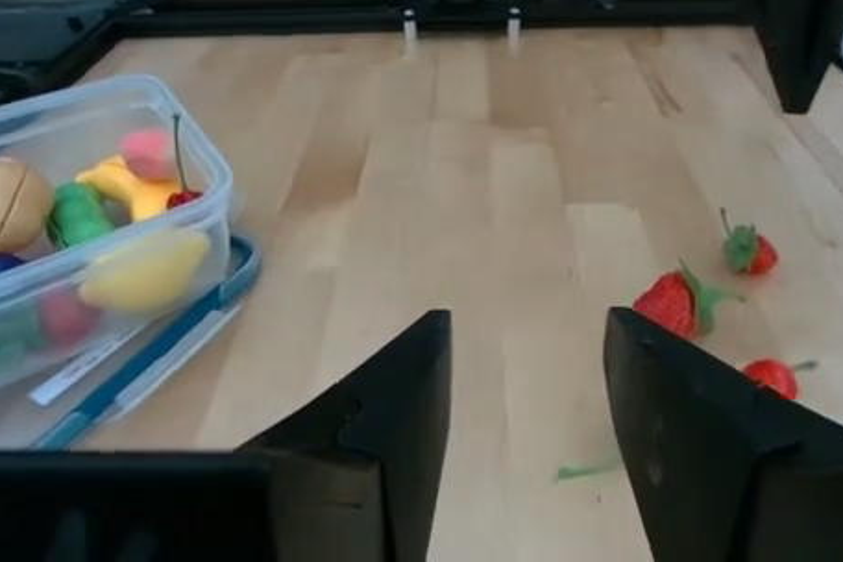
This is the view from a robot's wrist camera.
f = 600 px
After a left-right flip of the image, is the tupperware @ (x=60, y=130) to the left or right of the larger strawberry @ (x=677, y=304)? right
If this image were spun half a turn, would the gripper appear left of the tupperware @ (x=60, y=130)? yes
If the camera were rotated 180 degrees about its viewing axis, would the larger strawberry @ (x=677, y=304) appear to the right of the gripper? no
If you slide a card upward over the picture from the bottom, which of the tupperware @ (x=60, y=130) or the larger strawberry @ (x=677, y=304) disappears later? the tupperware
